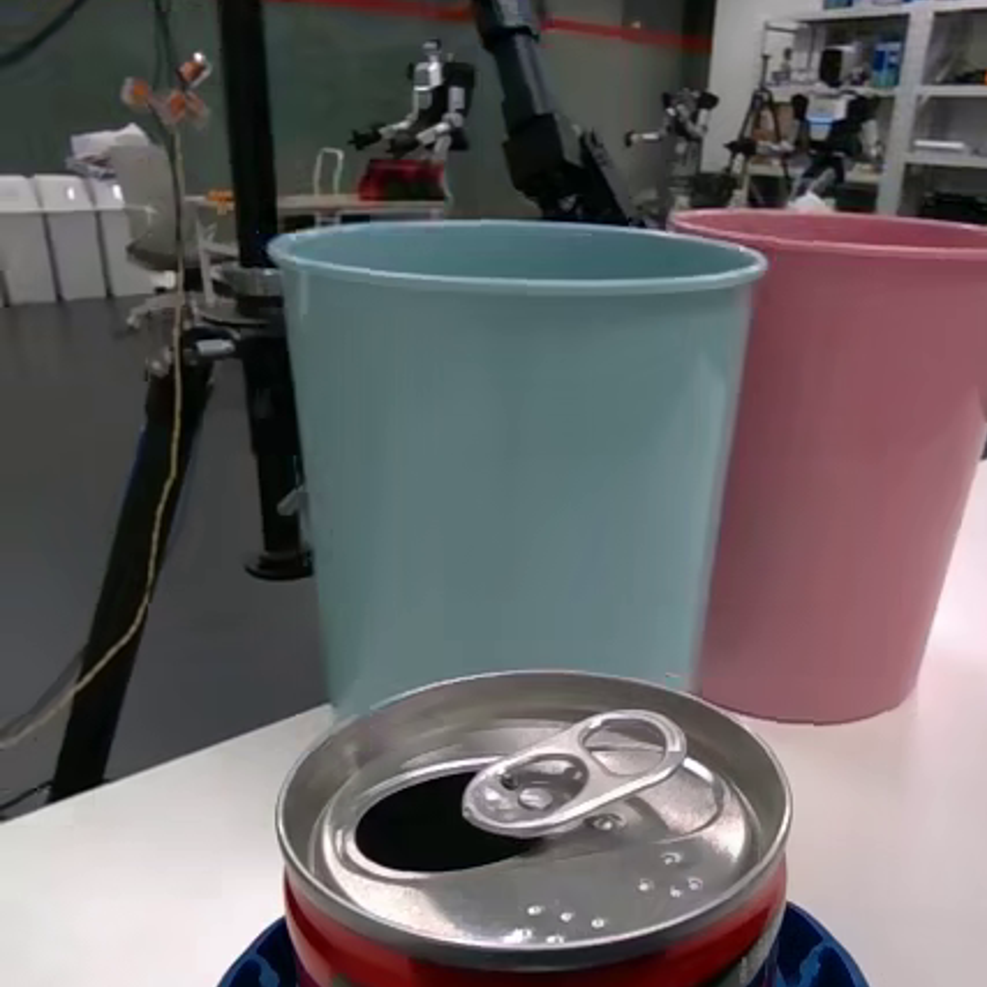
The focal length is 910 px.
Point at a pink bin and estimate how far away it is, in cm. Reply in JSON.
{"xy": [861, 454], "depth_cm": 37.8}
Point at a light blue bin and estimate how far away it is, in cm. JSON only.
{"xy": [516, 468], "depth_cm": 25.9}
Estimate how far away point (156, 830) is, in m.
0.37
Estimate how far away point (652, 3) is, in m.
7.32
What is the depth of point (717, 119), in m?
7.73
